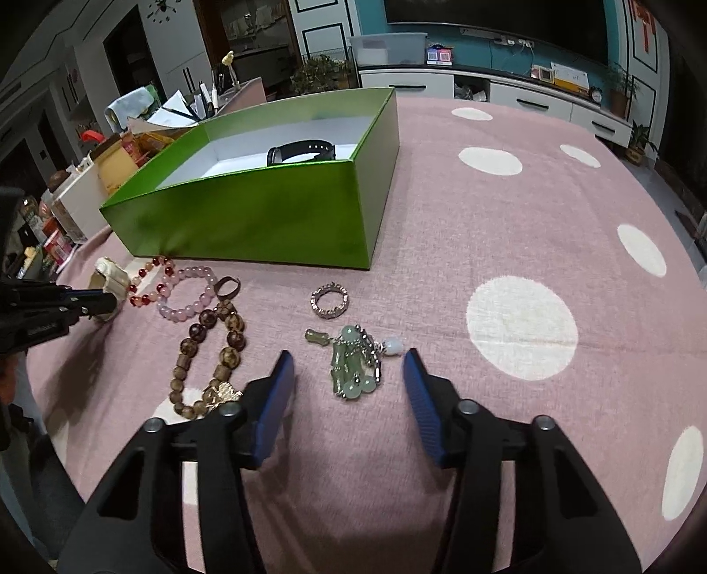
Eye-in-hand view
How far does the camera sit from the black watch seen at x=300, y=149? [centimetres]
approximately 27.4 centimetres
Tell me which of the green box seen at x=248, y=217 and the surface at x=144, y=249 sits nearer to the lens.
the green box seen at x=248, y=217
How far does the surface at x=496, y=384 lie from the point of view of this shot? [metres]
approximately 0.113 metres
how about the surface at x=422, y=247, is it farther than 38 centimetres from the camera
nope
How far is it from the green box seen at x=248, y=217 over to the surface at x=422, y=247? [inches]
approximately 4.5 inches
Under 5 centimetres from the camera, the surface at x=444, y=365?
nope
